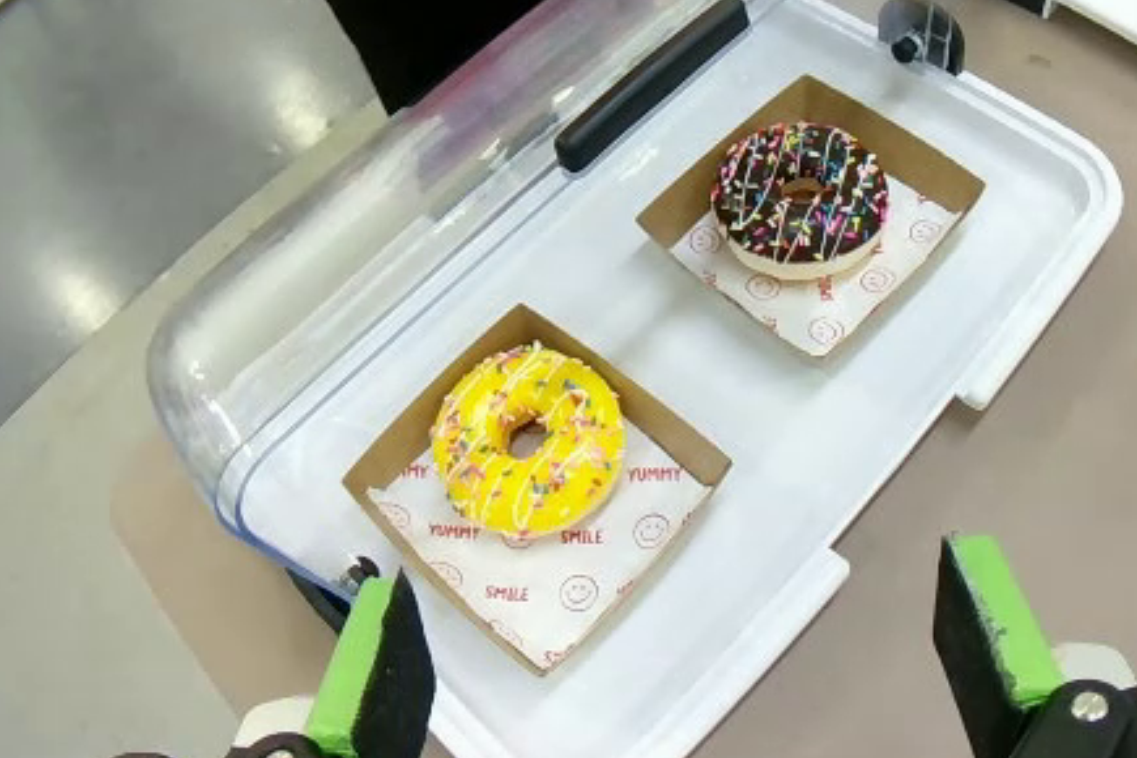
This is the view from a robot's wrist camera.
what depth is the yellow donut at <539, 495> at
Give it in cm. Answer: 42.2 cm
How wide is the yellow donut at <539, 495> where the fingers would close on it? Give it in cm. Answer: 9.0 cm
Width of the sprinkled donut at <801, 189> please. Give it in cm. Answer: 9.2 cm
